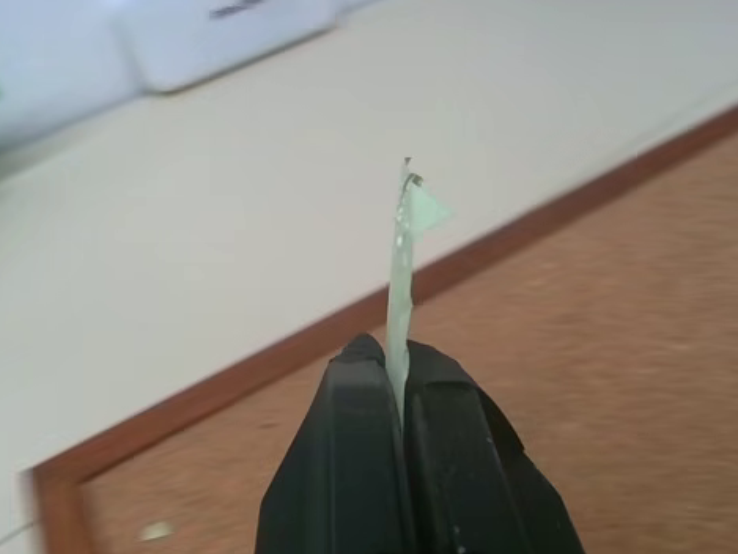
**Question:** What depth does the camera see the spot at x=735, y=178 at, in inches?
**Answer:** 11.8in

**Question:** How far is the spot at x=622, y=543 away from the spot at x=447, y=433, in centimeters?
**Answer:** 12.7cm

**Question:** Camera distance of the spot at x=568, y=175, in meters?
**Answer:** 0.342m

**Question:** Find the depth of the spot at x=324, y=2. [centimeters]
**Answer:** 65.3cm

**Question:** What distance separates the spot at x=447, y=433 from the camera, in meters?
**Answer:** 0.068m

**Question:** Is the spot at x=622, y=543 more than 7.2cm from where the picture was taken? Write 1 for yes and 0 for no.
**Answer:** 1

